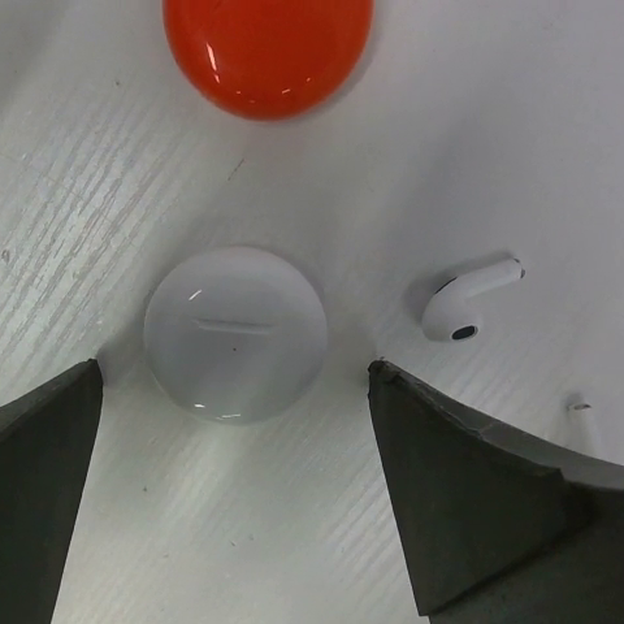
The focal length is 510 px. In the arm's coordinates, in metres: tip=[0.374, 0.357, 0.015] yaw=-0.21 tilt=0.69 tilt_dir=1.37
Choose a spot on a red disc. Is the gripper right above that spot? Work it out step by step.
Red disc: pixel (264, 59)
Spot straight below the gripper: (234, 371)
Gap right in the picture ≈ 0.007 m
Gap up in the picture ≈ 0.080 m
Picture right, in the arm's axes = (cos(yaw), sin(yaw)) = (cos(-0.21), sin(-0.21)) = (0.978, -0.208)
Picture up, in the arm's axes = (-sin(yaw), cos(yaw)) = (0.208, 0.978)
Move = gap right · picture right + gap up · picture up = 0.007 · (0.978, -0.208) + 0.080 · (0.208, 0.978) = (0.023, 0.077) m
New position = tip + move = (0.374, 0.357) + (0.023, 0.077) = (0.397, 0.434) m
Length of the move = √(0.023² + 0.077²) = 0.080 m
Lined up (within 0.02 m)? 0.080 ≥ 0.02, so no
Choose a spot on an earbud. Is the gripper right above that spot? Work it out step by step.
Earbud: pixel (450, 319)
Spot straight below the gripper: (234, 371)
Gap right in the picture ≈ 0.058 m
Gap up in the picture ≈ 0.017 m
Picture right, in the arm's axes = (cos(yaw), sin(yaw)) = (cos(-0.21), sin(-0.21)) = (0.978, -0.208)
Picture up, in the arm's axes = (-sin(yaw), cos(yaw)) = (0.208, 0.978)
Move = gap right · picture right + gap up · picture up = 0.058 · (0.978, -0.208) + 0.017 · (0.208, 0.978) = (0.060, 0.005) m
New position = tip + move = (0.374, 0.357) + (0.060, 0.005) = (0.434, 0.362) m
Length of the move = √(0.060² + 0.005²) = 0.060 m
Lined up (within 0.02 m)? 0.060 ≥ 0.02, so no
